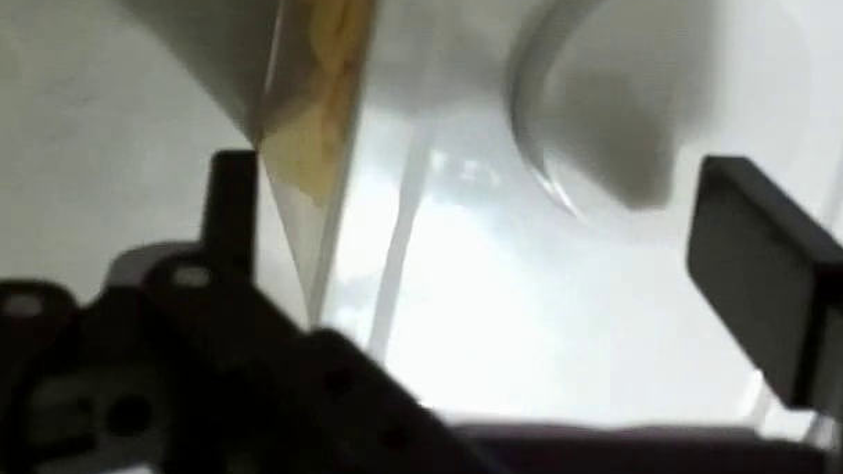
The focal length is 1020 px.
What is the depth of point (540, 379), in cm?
19.5
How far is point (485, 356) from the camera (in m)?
0.191
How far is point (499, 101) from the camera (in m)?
0.178
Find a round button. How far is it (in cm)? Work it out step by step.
Pixel: (666, 60)
Edge pixels: (538, 172), (784, 10)
Size in pixels = √((784 - 538)² + (172 - 10)²) = 295 px
Physical size ≈ 5.0 cm
Distance from the camera = focal length · physical size / size in pixels = 1020 · 5.0 / 295 = 17.3 cm
